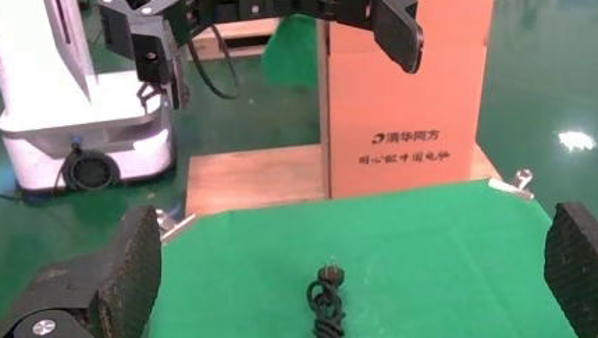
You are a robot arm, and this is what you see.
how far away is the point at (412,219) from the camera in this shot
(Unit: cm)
Somewhere near 95 centimetres.
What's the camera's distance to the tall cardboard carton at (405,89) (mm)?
Approximately 1608 millimetres.
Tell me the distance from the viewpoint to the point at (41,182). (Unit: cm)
Estimated at 246 centimetres.
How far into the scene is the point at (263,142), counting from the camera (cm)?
Depth: 267 centimetres.
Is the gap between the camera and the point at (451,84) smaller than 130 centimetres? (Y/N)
N.
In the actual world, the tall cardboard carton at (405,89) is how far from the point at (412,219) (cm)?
Just about 73 centimetres.
